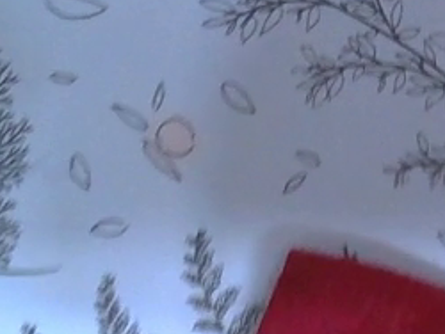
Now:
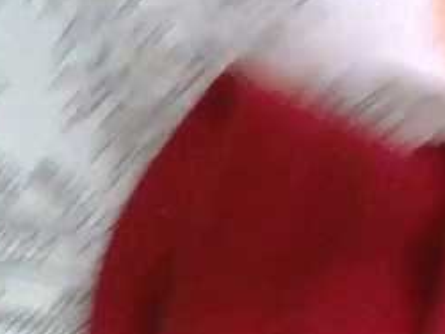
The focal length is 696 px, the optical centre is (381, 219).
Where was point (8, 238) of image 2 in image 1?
out of view
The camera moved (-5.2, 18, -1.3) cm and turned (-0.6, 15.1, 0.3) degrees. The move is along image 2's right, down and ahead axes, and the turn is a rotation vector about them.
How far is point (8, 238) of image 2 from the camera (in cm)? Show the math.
Match in image 1: out of view, so can't triangulate
Depth by eye ≈ 12.2 cm
